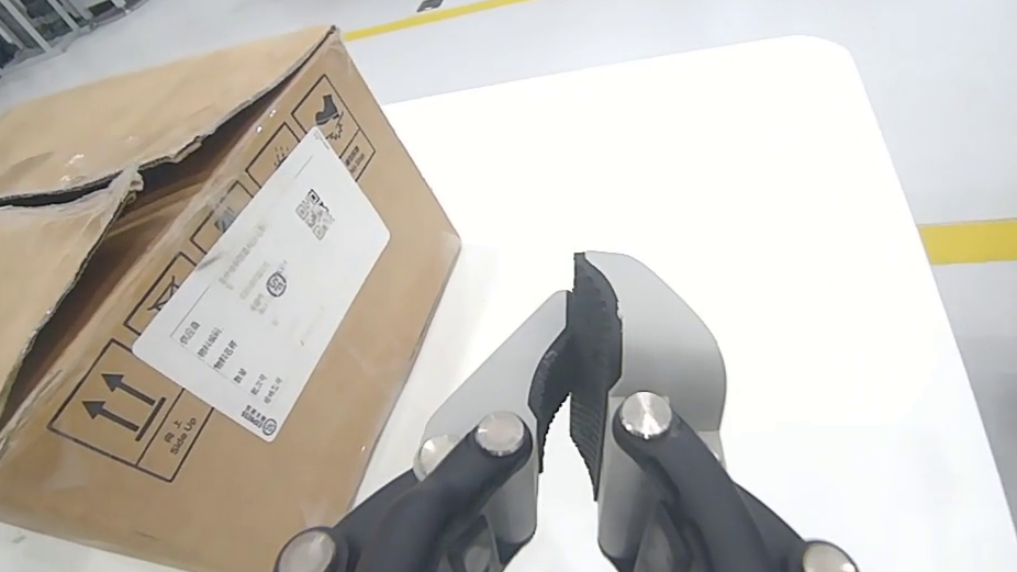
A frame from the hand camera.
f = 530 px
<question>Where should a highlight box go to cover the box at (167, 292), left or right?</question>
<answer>left</answer>
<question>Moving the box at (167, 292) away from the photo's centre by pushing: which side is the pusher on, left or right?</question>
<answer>right</answer>
